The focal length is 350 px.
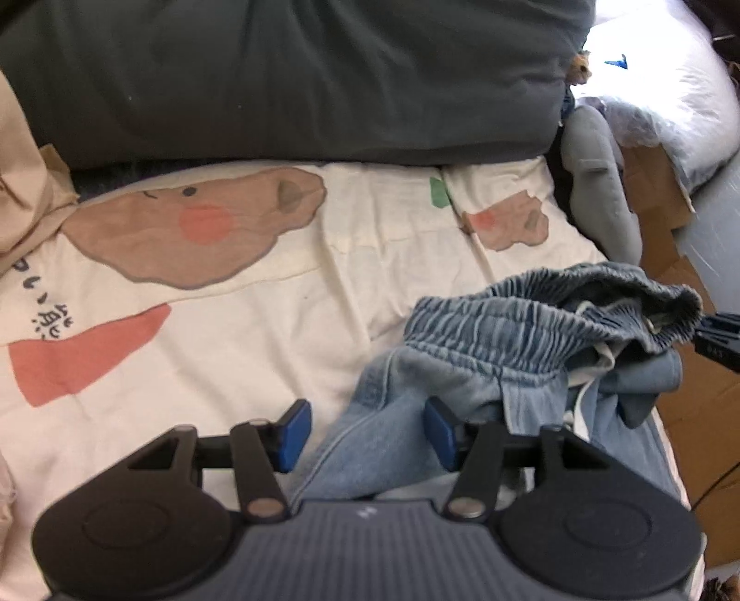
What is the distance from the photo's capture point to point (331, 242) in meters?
0.228

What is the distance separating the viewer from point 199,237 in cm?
18.2

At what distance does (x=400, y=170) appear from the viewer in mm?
321

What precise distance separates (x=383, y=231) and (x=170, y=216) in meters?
0.155

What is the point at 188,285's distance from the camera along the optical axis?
0.167 metres

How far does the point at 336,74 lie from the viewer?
19.8 cm

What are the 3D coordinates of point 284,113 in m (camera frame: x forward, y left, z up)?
(0.206, 0.062, 0.157)

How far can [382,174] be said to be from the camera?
301mm

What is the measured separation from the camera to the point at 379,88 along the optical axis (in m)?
0.224

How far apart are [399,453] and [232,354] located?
3.71 inches

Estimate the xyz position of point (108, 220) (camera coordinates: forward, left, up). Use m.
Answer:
(0.153, 0.155, 0.066)

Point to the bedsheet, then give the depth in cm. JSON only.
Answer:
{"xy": [259, 324], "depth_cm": 17.9}

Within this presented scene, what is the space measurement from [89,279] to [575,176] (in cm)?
52.1

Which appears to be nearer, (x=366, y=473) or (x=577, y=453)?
(x=577, y=453)

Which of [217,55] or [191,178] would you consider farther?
[191,178]

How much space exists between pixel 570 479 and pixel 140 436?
0.158m

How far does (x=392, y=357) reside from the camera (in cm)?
15.9

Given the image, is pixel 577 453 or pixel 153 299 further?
pixel 153 299
